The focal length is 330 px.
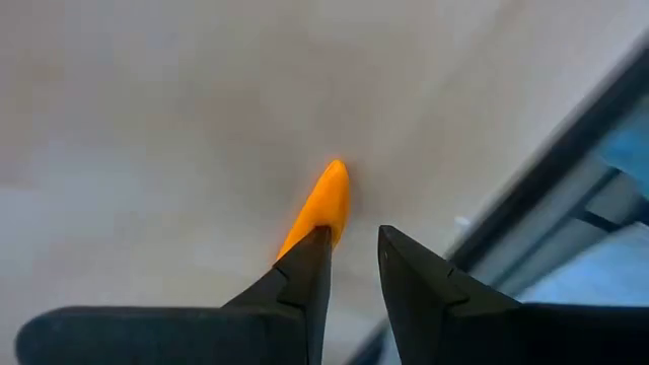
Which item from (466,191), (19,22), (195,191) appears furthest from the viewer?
(466,191)

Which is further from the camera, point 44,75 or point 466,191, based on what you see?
point 466,191

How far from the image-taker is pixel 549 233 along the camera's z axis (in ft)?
0.467

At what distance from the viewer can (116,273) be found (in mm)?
109

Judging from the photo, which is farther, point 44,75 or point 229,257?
point 229,257

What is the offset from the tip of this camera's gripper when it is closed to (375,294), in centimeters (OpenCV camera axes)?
(1.1, 2.9, 3.4)

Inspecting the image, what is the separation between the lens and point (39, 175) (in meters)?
0.086

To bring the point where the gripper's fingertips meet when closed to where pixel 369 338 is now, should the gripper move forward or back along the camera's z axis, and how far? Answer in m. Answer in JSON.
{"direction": "forward", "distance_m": 0.054}

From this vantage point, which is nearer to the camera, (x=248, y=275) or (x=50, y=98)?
(x=50, y=98)

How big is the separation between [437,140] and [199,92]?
0.071 m

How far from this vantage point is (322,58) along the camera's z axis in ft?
0.271

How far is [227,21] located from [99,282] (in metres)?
0.096

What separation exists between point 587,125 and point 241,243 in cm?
12.6

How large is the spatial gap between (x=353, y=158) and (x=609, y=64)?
8.4 cm

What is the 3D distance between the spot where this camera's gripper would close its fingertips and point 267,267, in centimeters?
3.6

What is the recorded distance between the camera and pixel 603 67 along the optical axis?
0.100 meters

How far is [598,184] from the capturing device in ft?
0.426

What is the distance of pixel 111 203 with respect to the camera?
0.094 metres

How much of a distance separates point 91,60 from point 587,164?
0.161 metres

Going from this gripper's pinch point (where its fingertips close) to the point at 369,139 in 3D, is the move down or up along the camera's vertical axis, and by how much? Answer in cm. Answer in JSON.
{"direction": "up", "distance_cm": 3.3}

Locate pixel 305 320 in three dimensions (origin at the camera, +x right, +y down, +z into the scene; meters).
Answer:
(-0.004, 0.025, 0.060)

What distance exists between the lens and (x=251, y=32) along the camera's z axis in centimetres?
7.7

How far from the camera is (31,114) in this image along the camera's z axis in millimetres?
77

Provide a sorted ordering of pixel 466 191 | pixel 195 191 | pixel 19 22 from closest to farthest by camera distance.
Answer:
pixel 19 22 < pixel 195 191 < pixel 466 191

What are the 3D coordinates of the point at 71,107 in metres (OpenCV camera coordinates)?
(-0.061, -0.019, 0.078)

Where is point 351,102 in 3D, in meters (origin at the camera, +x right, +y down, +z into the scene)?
(0.007, -0.023, 0.091)

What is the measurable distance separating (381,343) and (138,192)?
0.134 m
